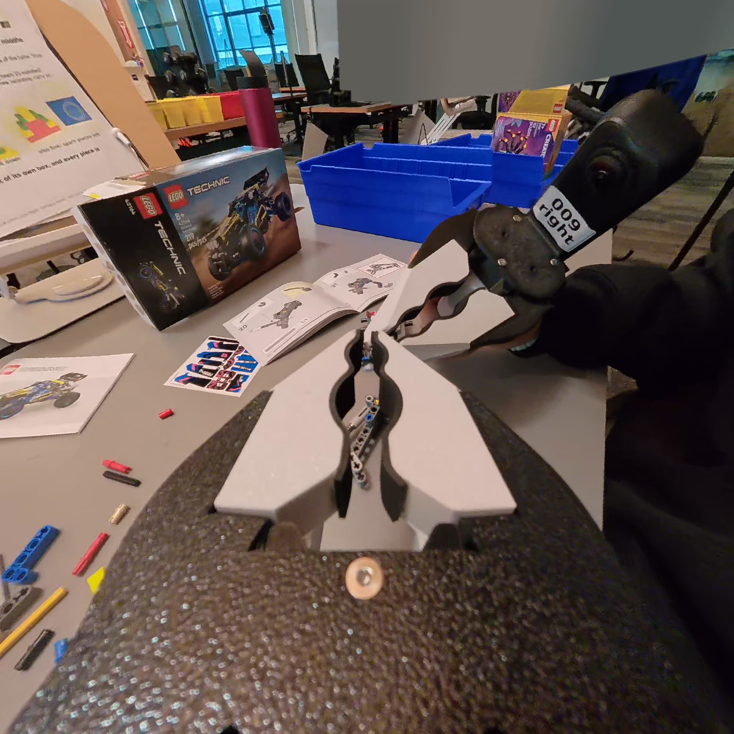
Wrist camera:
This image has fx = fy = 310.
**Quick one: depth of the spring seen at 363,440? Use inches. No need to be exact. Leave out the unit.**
9

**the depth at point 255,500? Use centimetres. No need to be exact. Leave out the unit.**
7

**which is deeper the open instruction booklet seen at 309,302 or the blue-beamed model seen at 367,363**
open instruction booklet

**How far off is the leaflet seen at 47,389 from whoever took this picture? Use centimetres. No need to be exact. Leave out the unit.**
30

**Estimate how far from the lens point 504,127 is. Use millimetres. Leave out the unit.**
682

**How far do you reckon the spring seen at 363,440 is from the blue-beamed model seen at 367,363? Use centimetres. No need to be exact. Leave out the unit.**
12

